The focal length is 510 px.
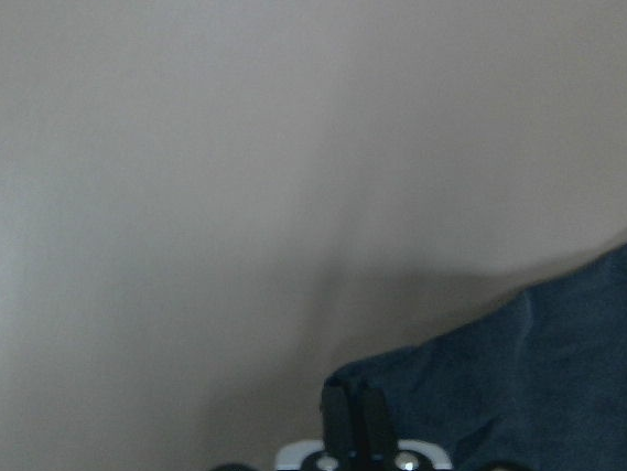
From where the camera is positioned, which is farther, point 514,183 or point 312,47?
point 514,183

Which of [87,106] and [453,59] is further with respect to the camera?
[453,59]

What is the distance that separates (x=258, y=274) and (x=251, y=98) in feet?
0.23

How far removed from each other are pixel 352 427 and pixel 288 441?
0.233 feet

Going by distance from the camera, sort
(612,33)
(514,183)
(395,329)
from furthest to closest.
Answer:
(612,33) → (514,183) → (395,329)

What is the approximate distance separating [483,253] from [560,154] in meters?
0.07

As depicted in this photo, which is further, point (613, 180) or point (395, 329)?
point (613, 180)

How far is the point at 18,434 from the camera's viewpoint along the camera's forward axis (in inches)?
6.62

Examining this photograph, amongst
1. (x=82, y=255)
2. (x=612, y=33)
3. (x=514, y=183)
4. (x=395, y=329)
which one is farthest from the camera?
(x=612, y=33)

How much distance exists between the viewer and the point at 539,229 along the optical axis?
24.3 cm

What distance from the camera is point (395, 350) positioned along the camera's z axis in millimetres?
203

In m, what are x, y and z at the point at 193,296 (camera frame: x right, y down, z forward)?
(-0.045, 0.023, 0.192)

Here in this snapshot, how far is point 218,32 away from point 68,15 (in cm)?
5.6

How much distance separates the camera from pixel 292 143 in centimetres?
21.2

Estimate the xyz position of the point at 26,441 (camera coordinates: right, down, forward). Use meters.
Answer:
(-0.094, 0.068, 0.169)

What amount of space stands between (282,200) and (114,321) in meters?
0.08

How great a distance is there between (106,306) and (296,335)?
71 mm

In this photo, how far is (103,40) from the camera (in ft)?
0.64

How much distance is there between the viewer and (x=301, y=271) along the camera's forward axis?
0.674 feet

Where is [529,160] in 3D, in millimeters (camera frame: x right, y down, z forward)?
(104, -36, 248)

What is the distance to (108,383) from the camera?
7.03 inches

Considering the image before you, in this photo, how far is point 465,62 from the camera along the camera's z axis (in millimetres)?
246

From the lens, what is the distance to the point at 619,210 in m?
0.26
